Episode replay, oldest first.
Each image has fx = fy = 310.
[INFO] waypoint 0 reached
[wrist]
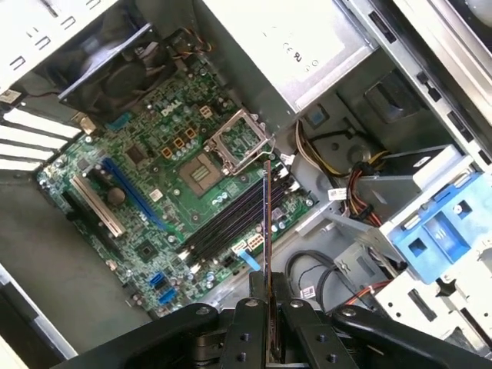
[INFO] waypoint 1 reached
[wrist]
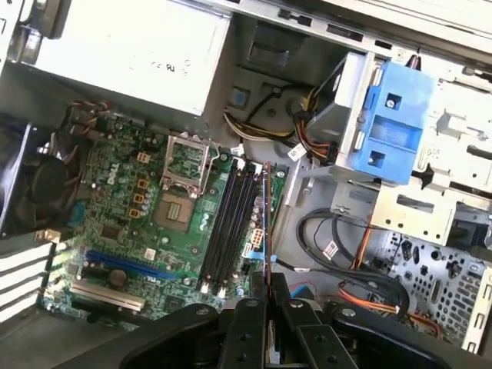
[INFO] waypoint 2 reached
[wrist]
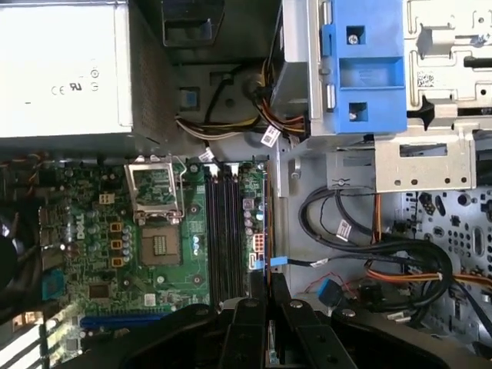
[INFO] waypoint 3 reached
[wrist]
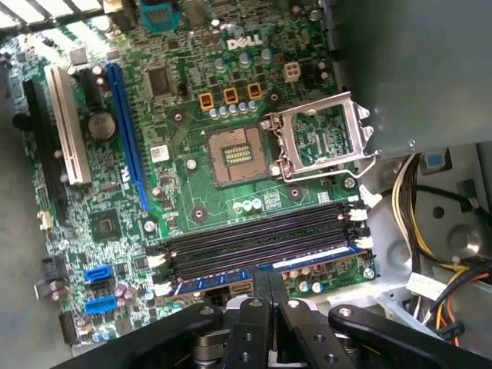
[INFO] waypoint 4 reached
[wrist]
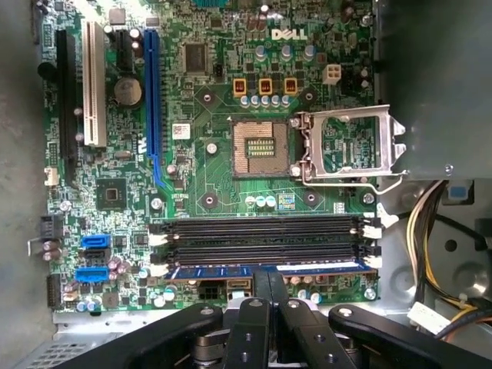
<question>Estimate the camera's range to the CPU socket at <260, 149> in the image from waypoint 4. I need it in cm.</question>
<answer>22.2 centimeters.</answer>
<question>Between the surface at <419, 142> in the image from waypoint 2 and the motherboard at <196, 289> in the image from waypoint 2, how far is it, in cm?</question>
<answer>25.1 centimeters.</answer>
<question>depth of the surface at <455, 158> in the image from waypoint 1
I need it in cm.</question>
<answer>22.7 centimeters.</answer>
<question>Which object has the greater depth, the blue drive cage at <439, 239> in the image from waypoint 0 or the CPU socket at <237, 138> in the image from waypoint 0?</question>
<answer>The CPU socket.</answer>
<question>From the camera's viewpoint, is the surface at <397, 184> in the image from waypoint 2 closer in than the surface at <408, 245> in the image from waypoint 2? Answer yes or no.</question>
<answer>Yes.</answer>
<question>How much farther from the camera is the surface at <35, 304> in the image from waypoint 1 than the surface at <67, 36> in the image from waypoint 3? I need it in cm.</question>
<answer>13.2 centimeters.</answer>
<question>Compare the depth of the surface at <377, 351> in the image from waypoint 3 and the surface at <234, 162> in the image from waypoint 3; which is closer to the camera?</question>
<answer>The surface at <377, 351> in the image from waypoint 3.</answer>
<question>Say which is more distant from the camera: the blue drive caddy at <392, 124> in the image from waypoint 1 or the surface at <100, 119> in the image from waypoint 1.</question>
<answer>The surface at <100, 119> in the image from waypoint 1.</answer>
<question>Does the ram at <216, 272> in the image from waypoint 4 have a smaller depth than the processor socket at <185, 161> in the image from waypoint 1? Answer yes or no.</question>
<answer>Yes.</answer>
